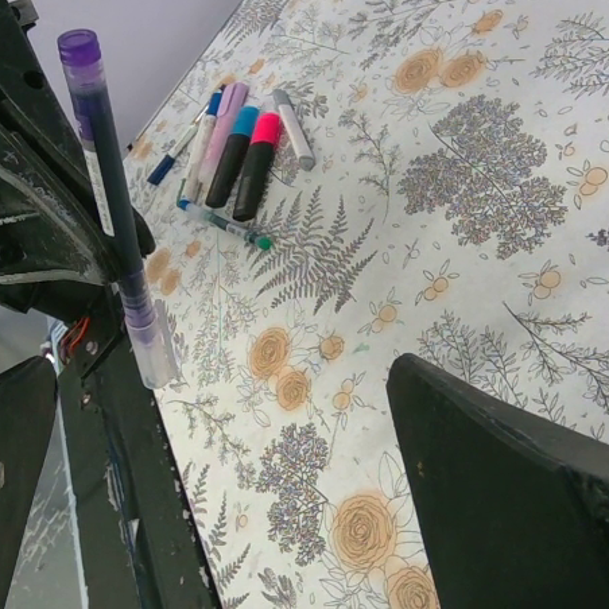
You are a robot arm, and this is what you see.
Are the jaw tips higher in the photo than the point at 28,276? no
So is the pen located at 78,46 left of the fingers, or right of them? left
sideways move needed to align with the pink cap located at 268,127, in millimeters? right 40 millimeters
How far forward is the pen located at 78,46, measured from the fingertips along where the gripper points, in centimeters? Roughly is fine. 5 centimeters
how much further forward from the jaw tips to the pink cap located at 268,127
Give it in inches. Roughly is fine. 15 inches
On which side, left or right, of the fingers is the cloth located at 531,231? right
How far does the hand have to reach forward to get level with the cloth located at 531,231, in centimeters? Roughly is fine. 14 centimeters
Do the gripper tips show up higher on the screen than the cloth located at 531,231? no
